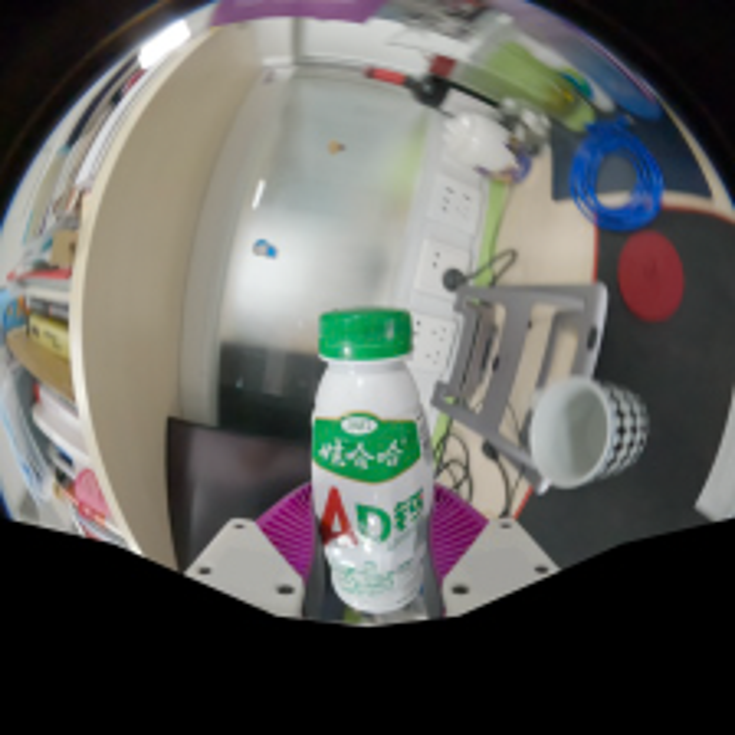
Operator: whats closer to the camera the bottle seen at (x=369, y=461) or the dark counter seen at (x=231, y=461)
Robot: bottle
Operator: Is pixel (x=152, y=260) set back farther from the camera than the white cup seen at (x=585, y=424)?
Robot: yes
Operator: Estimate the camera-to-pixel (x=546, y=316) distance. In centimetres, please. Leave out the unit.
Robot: 30.1
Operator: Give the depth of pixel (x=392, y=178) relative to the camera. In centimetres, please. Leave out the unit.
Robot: 38.7
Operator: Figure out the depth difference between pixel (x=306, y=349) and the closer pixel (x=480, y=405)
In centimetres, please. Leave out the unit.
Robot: 8.0
